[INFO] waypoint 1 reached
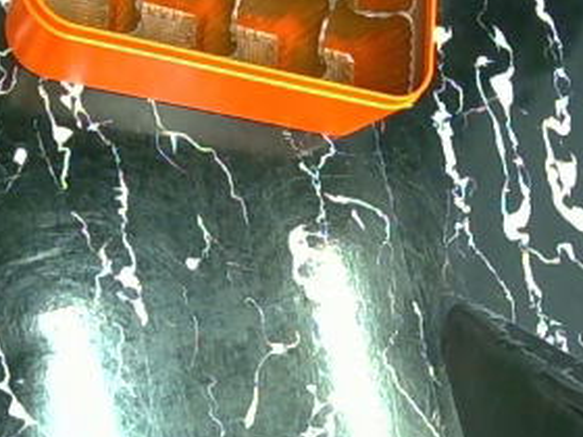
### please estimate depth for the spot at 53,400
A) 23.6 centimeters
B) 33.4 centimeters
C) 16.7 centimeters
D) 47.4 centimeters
B

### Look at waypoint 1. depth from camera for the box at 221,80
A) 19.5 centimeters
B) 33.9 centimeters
B

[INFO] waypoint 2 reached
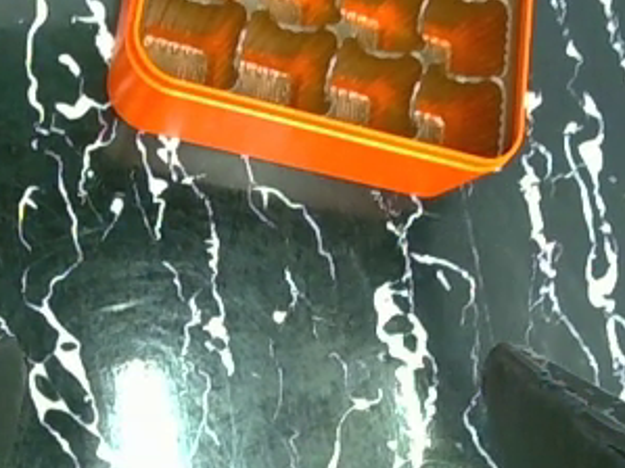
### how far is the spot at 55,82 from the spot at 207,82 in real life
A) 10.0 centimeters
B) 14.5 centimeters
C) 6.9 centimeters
C

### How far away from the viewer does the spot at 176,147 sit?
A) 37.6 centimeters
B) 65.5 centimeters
A

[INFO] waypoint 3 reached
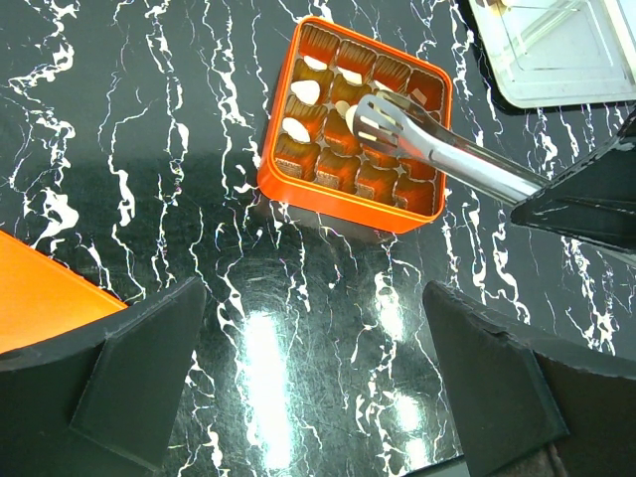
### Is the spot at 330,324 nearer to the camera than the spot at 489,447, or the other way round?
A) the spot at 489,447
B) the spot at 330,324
A

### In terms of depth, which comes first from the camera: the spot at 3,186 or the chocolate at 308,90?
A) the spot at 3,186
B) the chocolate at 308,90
A

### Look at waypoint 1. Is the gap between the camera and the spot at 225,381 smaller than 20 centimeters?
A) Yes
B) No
B

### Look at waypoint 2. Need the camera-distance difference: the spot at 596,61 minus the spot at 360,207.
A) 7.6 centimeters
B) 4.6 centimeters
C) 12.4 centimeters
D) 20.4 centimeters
A

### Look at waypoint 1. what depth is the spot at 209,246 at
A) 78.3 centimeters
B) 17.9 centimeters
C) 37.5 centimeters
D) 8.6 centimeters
C

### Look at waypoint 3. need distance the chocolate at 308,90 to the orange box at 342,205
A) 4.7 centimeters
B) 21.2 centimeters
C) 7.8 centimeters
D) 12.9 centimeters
D

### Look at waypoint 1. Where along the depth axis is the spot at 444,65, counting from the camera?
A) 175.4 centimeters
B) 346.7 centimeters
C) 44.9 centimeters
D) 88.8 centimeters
C

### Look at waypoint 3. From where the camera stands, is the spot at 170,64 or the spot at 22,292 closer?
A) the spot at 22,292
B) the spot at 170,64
A

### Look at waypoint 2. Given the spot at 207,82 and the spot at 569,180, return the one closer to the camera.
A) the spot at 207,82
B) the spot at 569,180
A

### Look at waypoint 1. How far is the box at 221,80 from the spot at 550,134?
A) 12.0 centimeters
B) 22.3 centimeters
B

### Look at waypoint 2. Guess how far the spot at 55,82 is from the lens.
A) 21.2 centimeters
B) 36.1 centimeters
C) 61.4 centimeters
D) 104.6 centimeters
B

